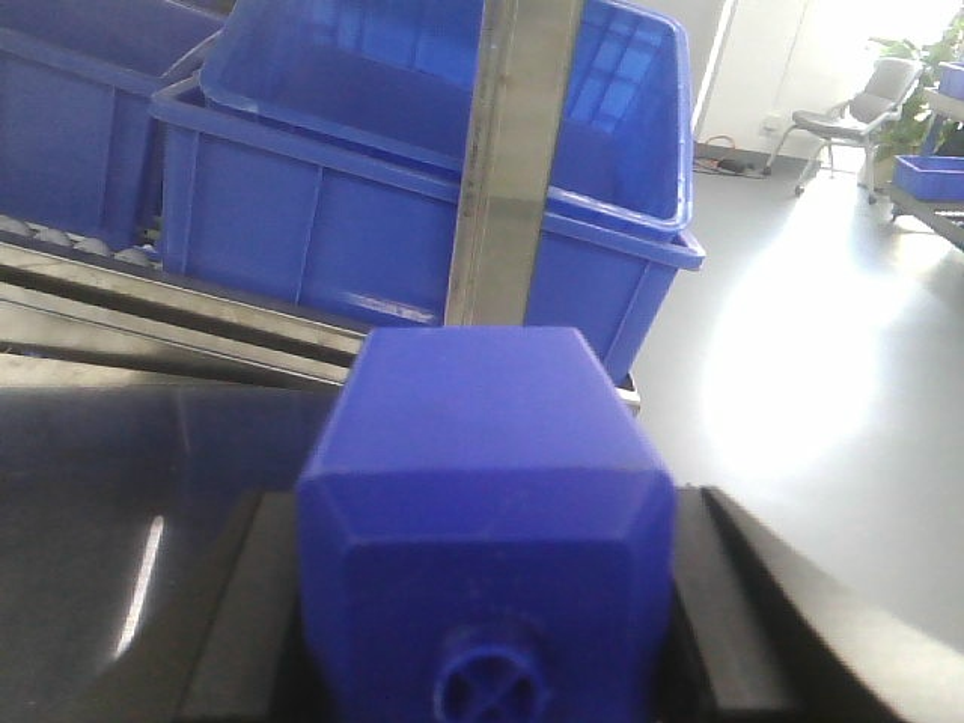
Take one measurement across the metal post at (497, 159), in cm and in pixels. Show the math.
Physical size ≈ 6.1 cm
Edges: (466, 155), (550, 166)
Size in pixels = sqrt((550 - 466)^2 + (166 - 155)^2) = 85 px
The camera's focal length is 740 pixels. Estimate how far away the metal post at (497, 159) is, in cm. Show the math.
Depth = focal length * physical size / size in pixels = 740 * 6.1 / 85 = 53.1 cm
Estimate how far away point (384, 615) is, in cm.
7.4
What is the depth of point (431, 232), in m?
0.640
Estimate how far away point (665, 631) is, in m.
0.082
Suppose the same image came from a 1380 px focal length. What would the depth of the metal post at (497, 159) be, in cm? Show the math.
Depth = focal length * physical size / size in pixels = 1380 * 6.1 / 85 = 99.0 cm
